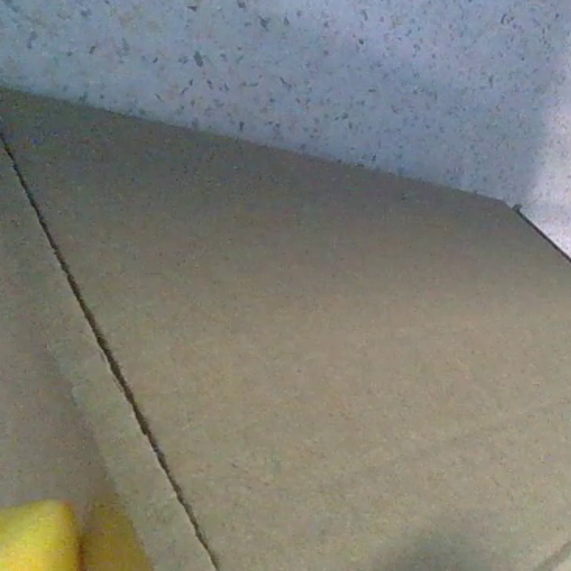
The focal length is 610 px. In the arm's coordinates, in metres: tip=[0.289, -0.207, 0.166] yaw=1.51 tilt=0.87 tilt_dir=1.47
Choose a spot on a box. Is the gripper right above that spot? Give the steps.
Box: at (361, 443)
Spot straight below the gripper: (286, 471)
Error right in the image ≈ 0.022 m
Error up in the image ≈ -0.009 m (measured in the arm's xy plane; from this camera angle, the point appears above the landing spot)
Image right, in the arm's axes = (cos(yaw), sin(yaw)) = (cos(1.51), sin(1.51)) = (0.061, 0.998)
Image up, in the arm's axes = (-sin(yaw), cos(yaw)) = (-0.998, 0.061)
Move = error right * image right + error up * image up = 0.022 * (0.061, 0.998) + (-0.009) * (-0.998, 0.061) = (0.010, 0.021) m
Goal = tip + move = (0.289, -0.207) + (0.010, 0.021) = (0.299, -0.186) m
Length of the move = sqrt(0.010^2 + 0.021^2) = 0.023 m
Lined up (within 0.02 m)? 0.023 >= 0.02, so no
